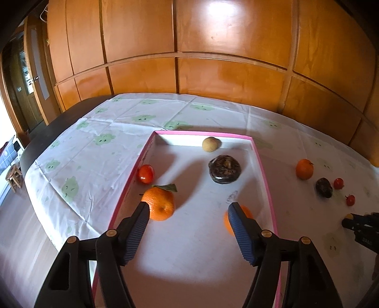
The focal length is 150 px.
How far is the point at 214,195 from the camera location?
19.8cm

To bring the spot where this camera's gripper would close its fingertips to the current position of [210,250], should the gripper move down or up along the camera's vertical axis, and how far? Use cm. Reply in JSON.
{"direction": "down", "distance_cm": 6.4}

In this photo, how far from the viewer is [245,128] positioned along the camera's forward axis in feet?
1.062

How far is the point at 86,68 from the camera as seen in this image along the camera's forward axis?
53.0 centimetres

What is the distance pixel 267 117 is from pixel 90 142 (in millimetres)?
497

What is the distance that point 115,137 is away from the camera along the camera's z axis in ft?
1.031

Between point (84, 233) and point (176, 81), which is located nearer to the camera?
point (84, 233)

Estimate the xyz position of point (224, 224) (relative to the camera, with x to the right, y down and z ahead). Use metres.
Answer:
(0.046, 0.075, 0.168)

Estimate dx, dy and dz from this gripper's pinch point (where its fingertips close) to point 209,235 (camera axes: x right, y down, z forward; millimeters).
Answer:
(26, 50, 29)

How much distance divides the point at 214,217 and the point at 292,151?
0.245m

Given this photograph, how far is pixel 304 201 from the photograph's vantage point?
0.602 feet

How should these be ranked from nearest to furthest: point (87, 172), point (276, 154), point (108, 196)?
point (108, 196) → point (87, 172) → point (276, 154)

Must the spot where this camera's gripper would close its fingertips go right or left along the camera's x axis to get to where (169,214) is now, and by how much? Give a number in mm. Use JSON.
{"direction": "left", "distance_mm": 22}

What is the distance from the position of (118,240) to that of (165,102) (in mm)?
443

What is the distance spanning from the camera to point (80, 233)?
0.496 feet

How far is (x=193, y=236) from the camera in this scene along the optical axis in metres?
0.160

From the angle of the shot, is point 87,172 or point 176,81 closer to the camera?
point 87,172

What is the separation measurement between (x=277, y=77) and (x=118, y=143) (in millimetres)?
495

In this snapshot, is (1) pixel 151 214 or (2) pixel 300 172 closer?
(1) pixel 151 214

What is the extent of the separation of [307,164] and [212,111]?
0.278 m

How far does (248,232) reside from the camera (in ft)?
0.245

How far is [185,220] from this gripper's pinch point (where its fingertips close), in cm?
5.6

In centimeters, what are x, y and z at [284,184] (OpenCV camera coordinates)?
(16.5, 3.3, 21.1)

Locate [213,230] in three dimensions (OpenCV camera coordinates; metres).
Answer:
(0.031, 0.080, 0.164)

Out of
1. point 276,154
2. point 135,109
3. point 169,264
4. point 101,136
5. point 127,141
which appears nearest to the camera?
point 169,264

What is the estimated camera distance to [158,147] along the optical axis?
272mm

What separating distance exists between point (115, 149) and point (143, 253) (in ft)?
0.722
